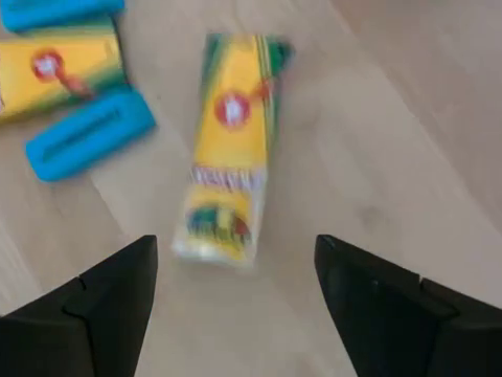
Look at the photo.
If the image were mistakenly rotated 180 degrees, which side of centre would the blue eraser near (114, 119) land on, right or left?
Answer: Right.
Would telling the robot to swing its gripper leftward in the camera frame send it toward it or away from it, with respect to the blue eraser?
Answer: Toward it.
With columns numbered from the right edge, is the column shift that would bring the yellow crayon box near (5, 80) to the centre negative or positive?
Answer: Negative.
